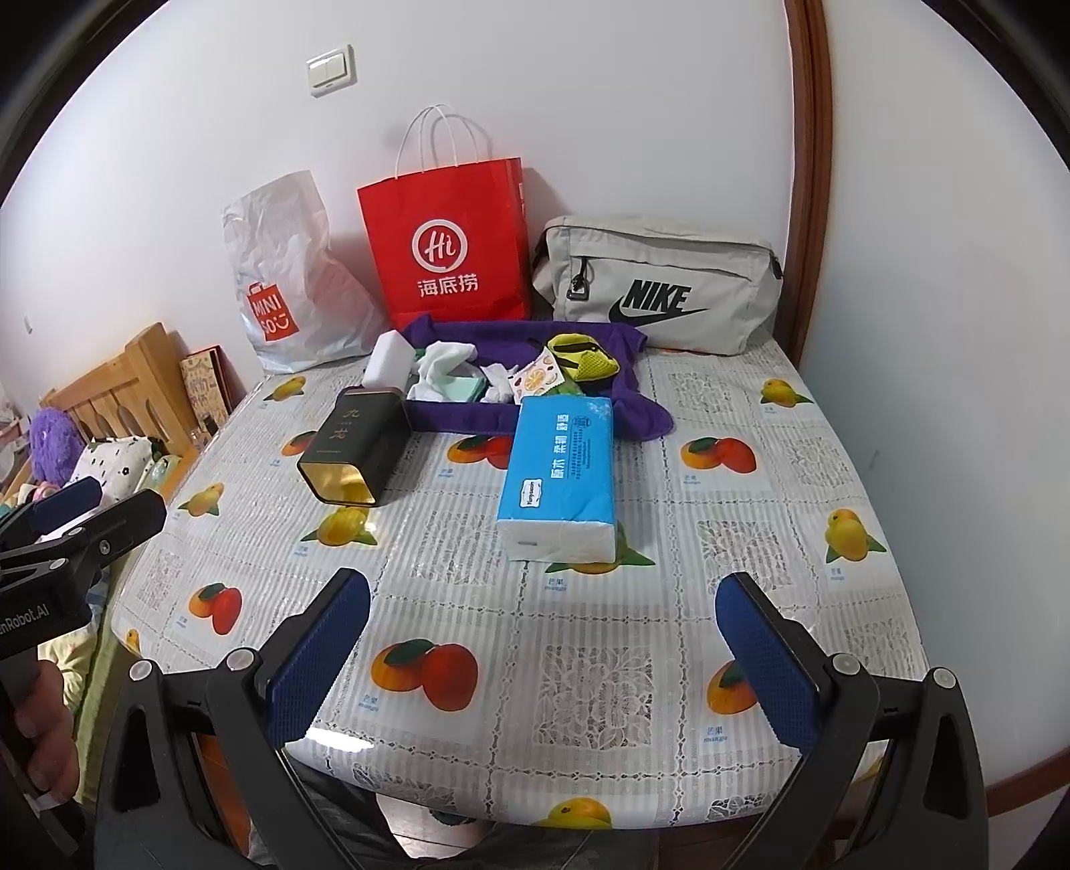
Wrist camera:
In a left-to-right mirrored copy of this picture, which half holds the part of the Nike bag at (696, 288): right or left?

Left

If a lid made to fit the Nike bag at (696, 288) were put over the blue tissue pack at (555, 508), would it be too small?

No

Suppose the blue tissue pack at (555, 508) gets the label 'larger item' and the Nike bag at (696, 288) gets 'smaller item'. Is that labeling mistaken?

Yes

